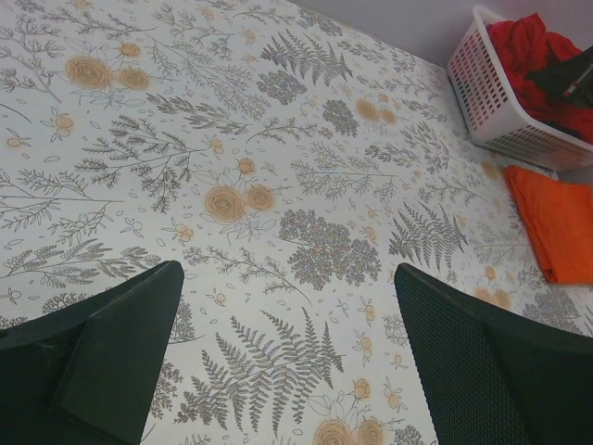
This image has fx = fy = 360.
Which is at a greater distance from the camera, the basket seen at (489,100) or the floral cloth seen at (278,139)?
the basket
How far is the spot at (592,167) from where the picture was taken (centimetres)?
about 72.9 cm
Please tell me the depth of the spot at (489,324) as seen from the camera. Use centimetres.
about 8.3 cm
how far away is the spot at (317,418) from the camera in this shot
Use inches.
about 12.3 in
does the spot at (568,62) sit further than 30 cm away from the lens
yes
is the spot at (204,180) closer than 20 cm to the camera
no
